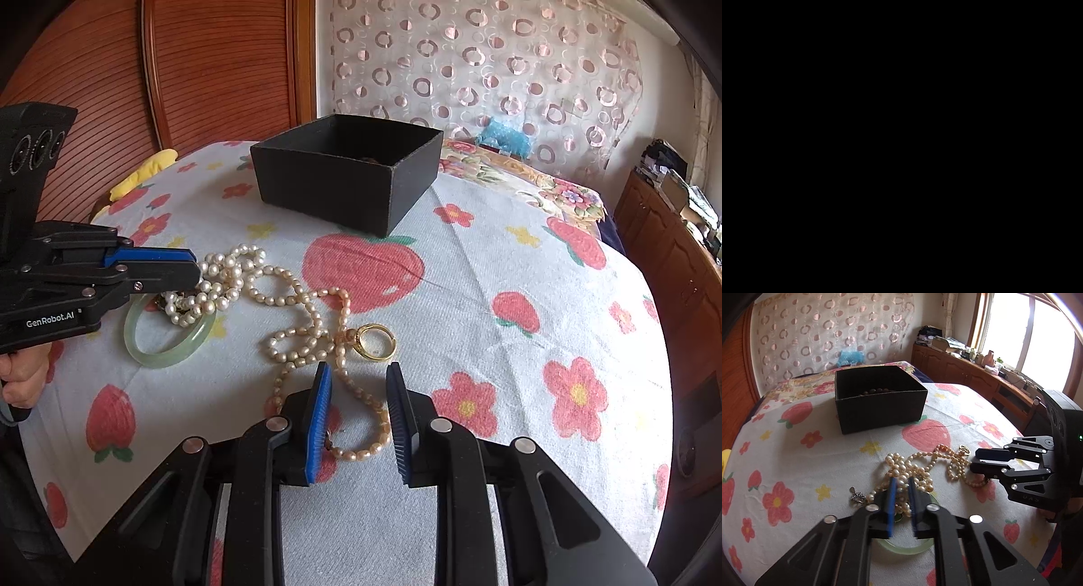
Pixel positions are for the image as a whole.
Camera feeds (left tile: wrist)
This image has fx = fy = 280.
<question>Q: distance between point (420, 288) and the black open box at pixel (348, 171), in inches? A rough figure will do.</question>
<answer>4 inches</answer>
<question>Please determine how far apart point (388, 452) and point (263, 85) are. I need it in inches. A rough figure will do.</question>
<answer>53 inches</answer>
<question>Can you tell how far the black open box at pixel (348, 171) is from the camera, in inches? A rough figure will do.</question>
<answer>7 inches</answer>
